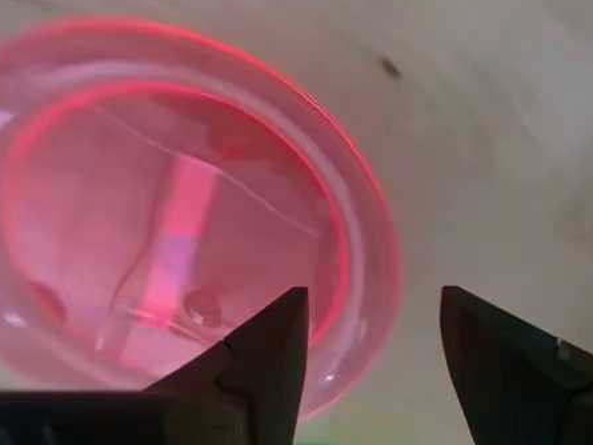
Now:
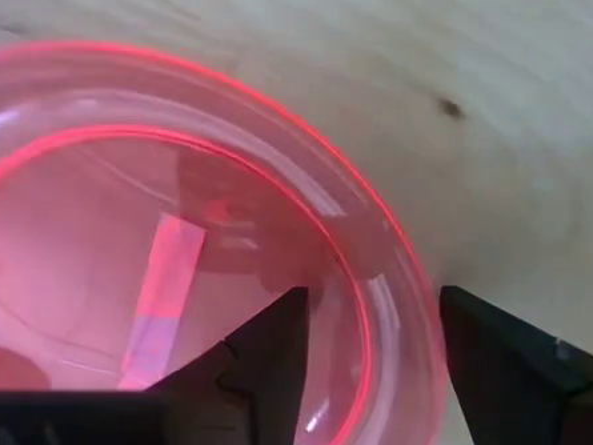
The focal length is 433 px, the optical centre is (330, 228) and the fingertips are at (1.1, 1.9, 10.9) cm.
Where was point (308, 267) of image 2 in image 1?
[299, 200]
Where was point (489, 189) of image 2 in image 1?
[423, 133]
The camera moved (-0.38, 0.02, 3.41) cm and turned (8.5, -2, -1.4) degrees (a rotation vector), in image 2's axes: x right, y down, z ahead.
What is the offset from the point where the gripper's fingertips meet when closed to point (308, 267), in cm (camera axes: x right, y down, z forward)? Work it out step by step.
In image 1: (299, 200)
Lens distortion: small
Corrected for the turn = (299, 200) rotated by (-8.5, 2, 1.4) degrees = (314, 264)
Shift in x = 314 − 308 = 6 px, too small to triangulate
Depth ≈ 11.5 cm
Right of the camera = (x − centre x) × depth ÷ focal length = (308 − 330) × 11.5 ÷ 433 = -0.6 cm
Down from the camera = (y − centre y) × depth ÷ focal length = (267 − 228) × 11.5 ÷ 433 = 1.0 cm
Offset = (right, down, depth) − fingertips = (-0.6, 1.0, 11.5) − (1.1, 1.9, 10.9) = (-1.7, -0.9, 0.6) cm
Between the fingers? maybe
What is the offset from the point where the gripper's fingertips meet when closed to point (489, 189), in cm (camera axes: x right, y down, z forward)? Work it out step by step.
In image 1: (423, 133)
Lens distortion: small
Corrected for the turn = (423, 133) rotated by (-8.5, 2, 1.4) degrees = (438, 201)
Shift in x = 438 − 489 = -51 px
Pixels from centre = 438 − 330 = 108 px
Depth = (focal length × move right − pixels from centre × move ahead) ÷ shift = (433 × (-0.38) − 108 × 3.41) ÷ (-51) = (-164.54 − 368.28) ÷ (-51) = -532.82 ÷ (-51) = 10.4 cm
Right of the camera = (x − centre x) × depth ÷ focal length = (489 − 330) × 10.4 ÷ 433 = 3.8 cm
Down from the camera = (y − centre y) × depth ÷ focal length = (189 − 228) × 10.4 ÷ 433 = -0.9 cm
Offset = (right, down, depth) − fingertips = (3.8, -0.9, 10.4) − (1.1, 1.9, 10.9) = (2.7, -2.8, -0.5) cm
Between the fingers? no
